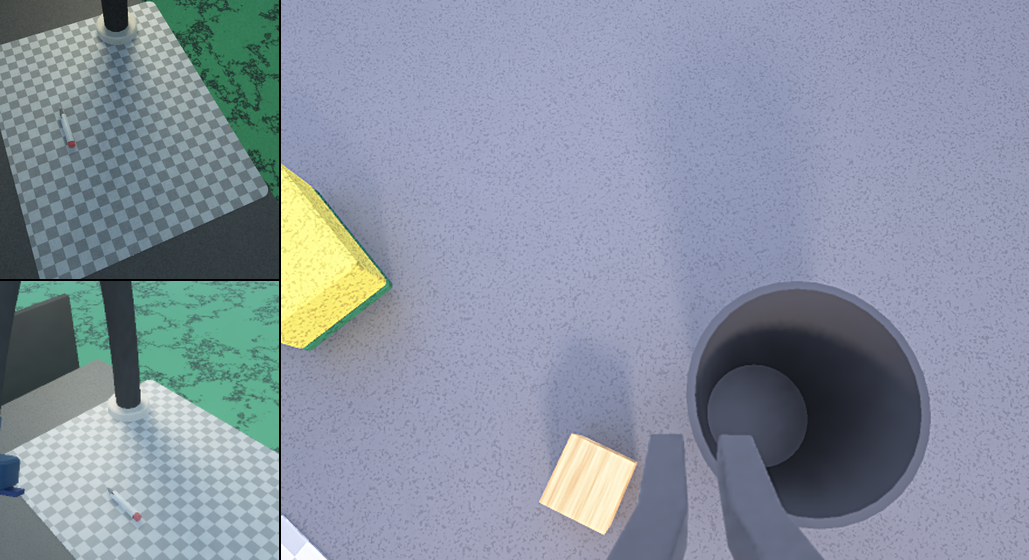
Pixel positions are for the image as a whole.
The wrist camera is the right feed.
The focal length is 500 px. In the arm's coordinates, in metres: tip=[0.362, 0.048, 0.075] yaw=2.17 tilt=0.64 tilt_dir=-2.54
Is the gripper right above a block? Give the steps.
Block: at (588, 483)
Spot straight below the gripper: (680, 452)
Error right in the picture ≈ -0.040 m
Error up in the picture ≈ -0.013 m
Picture right, in the arm's axes = (cos(yaw), sin(yaw)) = (cos(2.17), sin(2.17)) = (-0.564, 0.826)
Picture up, in the arm's axes = (-sin(yaw), cos(yaw)) = (-0.826, -0.564)
Move = error right × picture right + error up × picture up = -0.040 × (-0.564, 0.826) + (-0.013) × (-0.826, -0.564) = (0.033, -0.026) m
Goal = tip + move = (0.362, 0.048) + (0.033, -0.026) = (0.395, 0.022) m
Length of the move = √(0.033² + (-0.026)²) = 0.042 m
Lined up (within 0.02 m)? 0.042 ≥ 0.02, so no
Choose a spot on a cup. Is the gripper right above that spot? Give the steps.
Cup: at (813, 398)
Spot straight below the gripper: (680, 452)
Error right in the picture ≈ 0.066 m
Error up in the picture ≈ 0.026 m
Picture right, in the arm's axes = (cos(yaw), sin(yaw)) = (cos(2.17), sin(2.17)) = (-0.564, 0.826)
Picture up, in the arm's axes = (-sin(yaw), cos(yaw)) = (-0.826, -0.564)
Move = error right × picture right + error up × picture up = 0.066 × (-0.564, 0.826) + 0.026 × (-0.826, -0.564) = (-0.059, 0.040) m
Goal = tip + move = (0.362, 0.048) + (-0.059, 0.040) = (0.303, 0.088) m
Length of the move = √((-0.059)² + 0.040²) = 0.071 m
Lined up (within 0.02 m)? 0.071 ≥ 0.02, so no
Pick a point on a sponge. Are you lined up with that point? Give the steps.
Sponge: at (319, 267)
Spot straight below the gripper: (680, 452)
Error right in the picture ≈ -0.178 m
Error up in the picture ≈ 0.085 m
Picture right, in the arm's axes = (cos(yaw), sin(yaw)) = (cos(2.17), sin(2.17)) = (-0.564, 0.826)
Picture up, in the arm's axes = (-sin(yaw), cos(yaw)) = (-0.826, -0.564)
Move = error right × picture right + error up × picture up = -0.178 × (-0.564, 0.826) + 0.085 × (-0.826, -0.564) = (0.030, -0.195) m
Goal = tip + move = (0.362, 0.048) + (0.030, -0.195) = (0.392, -0.147) m
Length of the move = √(0.030² + (-0.195)²) = 0.197 m
Lined up (within 0.02 m)? 0.197 ≥ 0.02, so no
